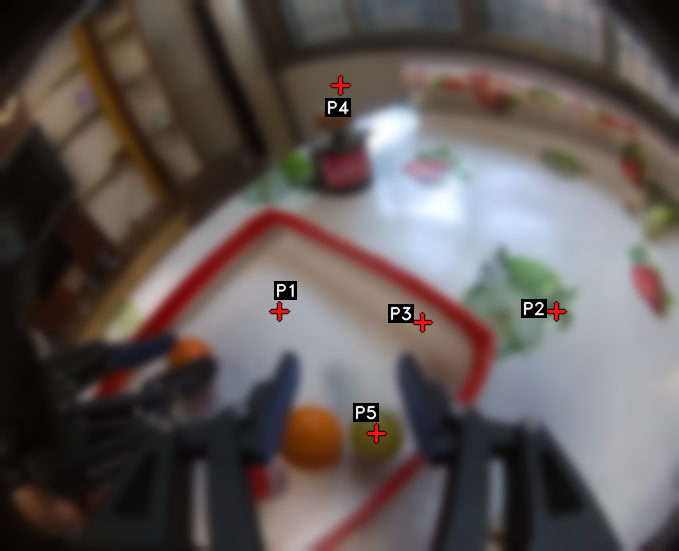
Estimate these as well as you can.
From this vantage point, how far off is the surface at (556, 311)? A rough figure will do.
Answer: ~0.14 meters
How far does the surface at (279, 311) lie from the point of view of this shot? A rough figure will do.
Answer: ~0.18 meters
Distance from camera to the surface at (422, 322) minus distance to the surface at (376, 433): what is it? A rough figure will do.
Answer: ~0.05 meters
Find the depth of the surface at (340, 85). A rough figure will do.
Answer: ~1.19 meters
